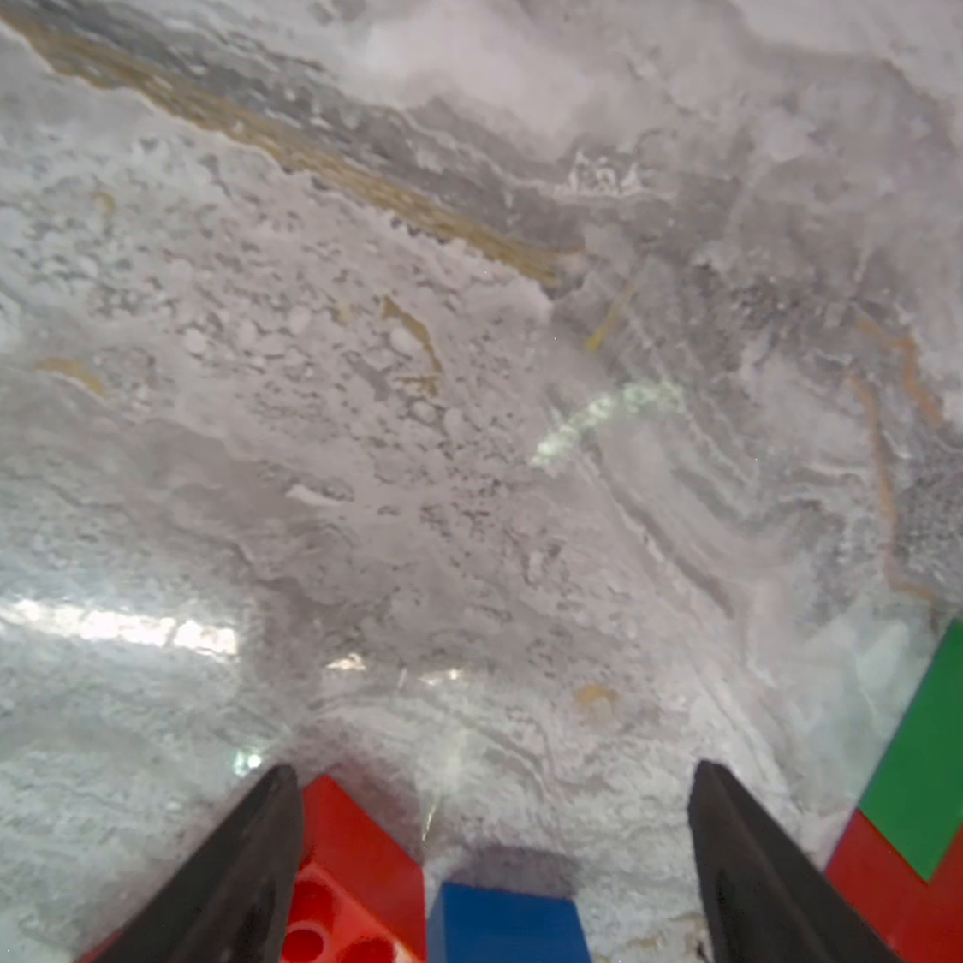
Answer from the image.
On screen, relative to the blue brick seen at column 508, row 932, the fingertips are higher.
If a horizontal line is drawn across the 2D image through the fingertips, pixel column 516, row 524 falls above it.
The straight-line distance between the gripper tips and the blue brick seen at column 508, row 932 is 2 inches.
